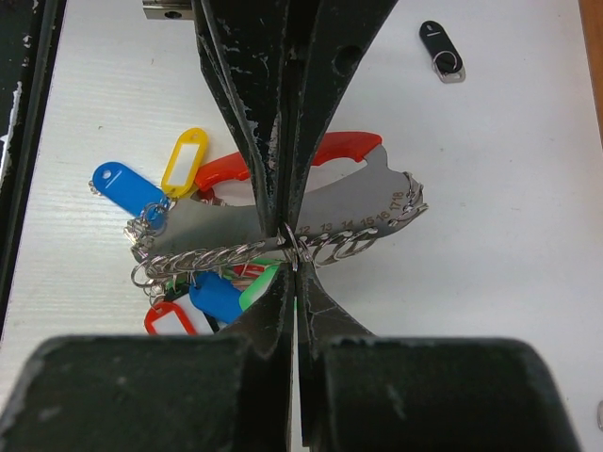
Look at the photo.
How far is the spot at (420, 234) from where the picture was taken? Answer in a sentence. In this image, the depth of the spot at (420, 234) is roughly 252 mm.
closer to camera: the spot at (188, 15) or the spot at (514, 263)? Answer in a sentence. Of the two, the spot at (188, 15) and the spot at (514, 263), the one nearest the camera is the spot at (188, 15).
Work out how far the spot at (465, 174) is from the camera's viewpoint. Answer in a sentence. The camera's distance to the spot at (465, 174) comes out to 269 mm.
Does the camera see the spot at (422, 415) at a greater distance than the spot at (437, 57)? True or false? False.
The spot at (437, 57) to the spot at (503, 162), how far? Answer in a sentence. The estimated distance from the spot at (503, 162) to the spot at (437, 57) is 95 mm.
Judging from the image, how far is the spot at (514, 263) from the spot at (465, 174)? Answer in a sentence. In the real scene, the spot at (514, 263) and the spot at (465, 174) are separated by 72 mm, point to point.
